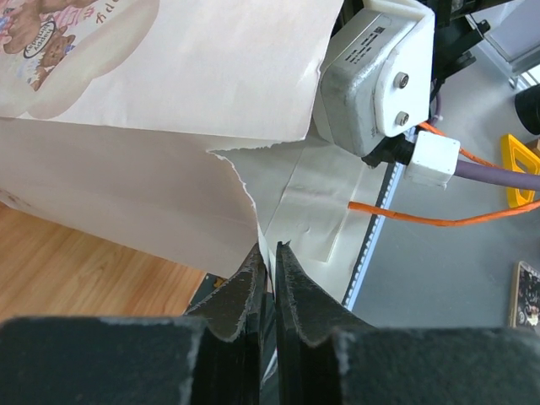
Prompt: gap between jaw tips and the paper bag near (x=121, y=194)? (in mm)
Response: 69 mm.

